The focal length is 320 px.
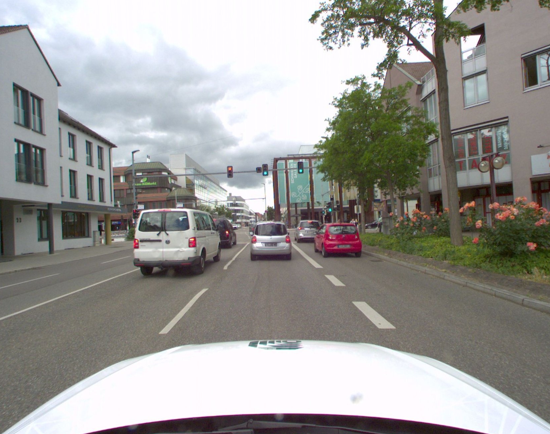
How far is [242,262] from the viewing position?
12142 mm

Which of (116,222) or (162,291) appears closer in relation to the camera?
(162,291)

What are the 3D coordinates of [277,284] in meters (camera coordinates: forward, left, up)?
(7.71, -0.05, -1.60)

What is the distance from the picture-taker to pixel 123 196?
233 feet

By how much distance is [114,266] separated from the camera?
41.3ft

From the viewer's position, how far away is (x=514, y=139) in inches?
790

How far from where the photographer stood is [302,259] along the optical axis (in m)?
13.0

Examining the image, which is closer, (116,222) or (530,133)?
(530,133)

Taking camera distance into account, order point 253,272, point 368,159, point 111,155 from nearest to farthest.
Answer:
point 253,272 < point 368,159 < point 111,155

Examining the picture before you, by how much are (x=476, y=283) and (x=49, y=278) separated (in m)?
12.2

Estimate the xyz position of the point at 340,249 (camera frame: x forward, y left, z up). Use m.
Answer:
(13.22, -2.64, -1.30)

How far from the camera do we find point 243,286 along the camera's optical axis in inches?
304

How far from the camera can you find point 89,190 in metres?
30.2

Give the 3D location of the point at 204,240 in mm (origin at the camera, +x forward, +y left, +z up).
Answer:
(10049, 2208, -744)

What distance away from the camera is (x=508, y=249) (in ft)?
26.1

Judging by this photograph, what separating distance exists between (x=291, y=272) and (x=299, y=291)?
289 centimetres

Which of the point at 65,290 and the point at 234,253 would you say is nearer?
the point at 65,290

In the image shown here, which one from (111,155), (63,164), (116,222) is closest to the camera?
(63,164)

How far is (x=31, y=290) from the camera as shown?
8265mm

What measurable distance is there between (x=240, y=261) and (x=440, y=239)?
7588 mm

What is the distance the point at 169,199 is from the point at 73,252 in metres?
43.9

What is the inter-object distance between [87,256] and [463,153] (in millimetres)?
25650

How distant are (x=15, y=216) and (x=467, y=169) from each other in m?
30.3
